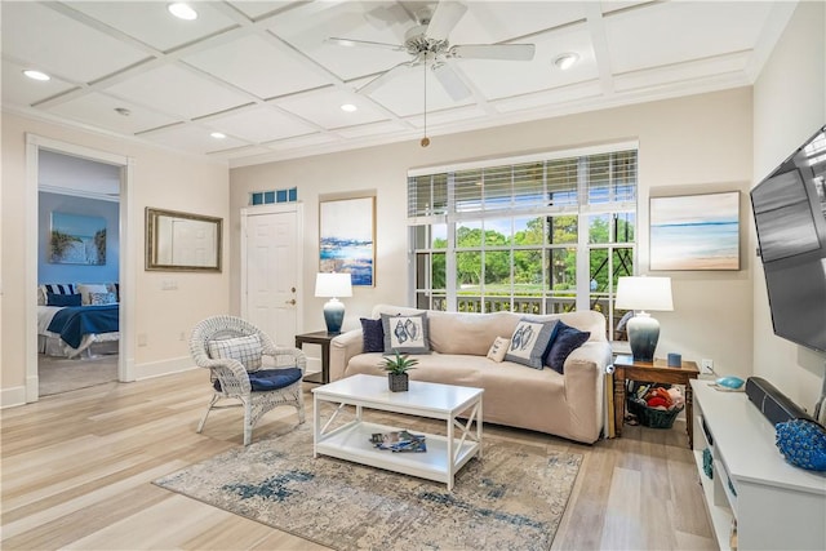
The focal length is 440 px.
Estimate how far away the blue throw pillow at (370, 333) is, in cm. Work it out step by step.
Opposite edges: (370, 318), (374, 353)
Physical size ~ 32.4 cm
Apparent size = sqrt((374 - 370)**2 + (353 - 318)**2) = 35 px
Distance = focal length * physical size / apparent size = 440 * 32.4 / 35 = 407.3 cm
